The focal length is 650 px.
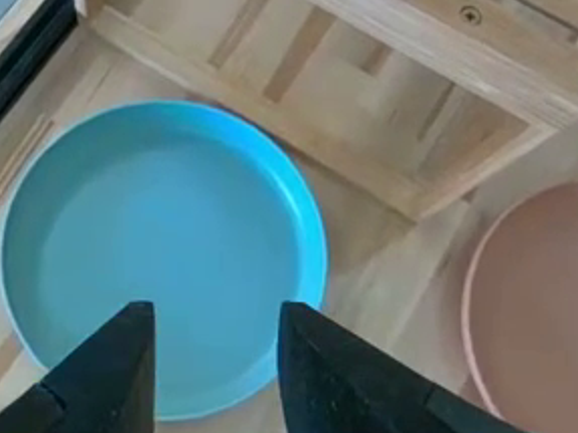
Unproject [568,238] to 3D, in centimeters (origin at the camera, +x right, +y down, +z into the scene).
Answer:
(16.8, 1.4, 43.8)

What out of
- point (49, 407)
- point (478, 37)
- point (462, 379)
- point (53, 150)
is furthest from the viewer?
point (462, 379)

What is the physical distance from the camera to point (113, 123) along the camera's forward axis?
0.388 metres

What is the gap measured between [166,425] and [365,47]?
0.907 feet

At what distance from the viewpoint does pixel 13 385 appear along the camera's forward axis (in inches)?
13.59

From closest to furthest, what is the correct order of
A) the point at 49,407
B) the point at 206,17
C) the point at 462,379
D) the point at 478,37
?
the point at 49,407, the point at 478,37, the point at 462,379, the point at 206,17

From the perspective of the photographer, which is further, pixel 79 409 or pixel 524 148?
pixel 524 148

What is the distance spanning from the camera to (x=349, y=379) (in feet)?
0.261

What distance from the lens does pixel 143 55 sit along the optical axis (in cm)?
41.7

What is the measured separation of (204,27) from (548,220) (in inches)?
9.82

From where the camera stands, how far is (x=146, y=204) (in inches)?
15.37

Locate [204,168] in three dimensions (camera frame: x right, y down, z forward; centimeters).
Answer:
(-5.4, -3.0, 40.4)

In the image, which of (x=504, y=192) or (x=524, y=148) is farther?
(x=504, y=192)

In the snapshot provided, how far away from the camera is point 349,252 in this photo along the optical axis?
1.343 feet

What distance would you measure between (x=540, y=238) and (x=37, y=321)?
0.308 m

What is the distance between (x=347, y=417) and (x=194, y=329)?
30.4 cm

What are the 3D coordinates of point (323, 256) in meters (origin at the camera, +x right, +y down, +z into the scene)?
(0.018, 0.023, 0.384)

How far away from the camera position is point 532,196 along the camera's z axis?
421 millimetres

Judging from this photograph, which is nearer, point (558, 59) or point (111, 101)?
point (558, 59)

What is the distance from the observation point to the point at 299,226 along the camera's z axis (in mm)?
403

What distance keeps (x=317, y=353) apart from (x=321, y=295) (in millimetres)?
291

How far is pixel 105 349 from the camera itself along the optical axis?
0.081 meters

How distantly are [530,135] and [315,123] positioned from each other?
0.522 feet
